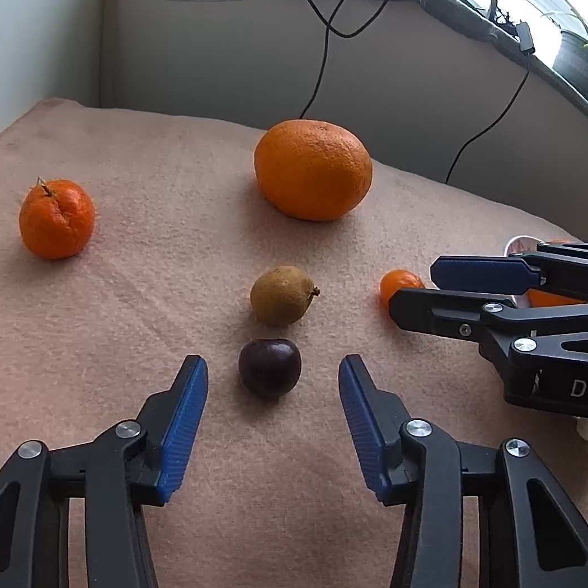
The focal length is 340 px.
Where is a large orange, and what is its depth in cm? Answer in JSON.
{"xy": [313, 169], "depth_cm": 18.0}
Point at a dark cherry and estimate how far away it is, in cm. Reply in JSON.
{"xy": [269, 366], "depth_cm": 12.7}
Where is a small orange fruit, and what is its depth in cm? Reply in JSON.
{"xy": [57, 209], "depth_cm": 13.4}
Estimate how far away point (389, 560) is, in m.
0.093
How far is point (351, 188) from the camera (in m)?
0.189
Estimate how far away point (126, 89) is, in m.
0.364
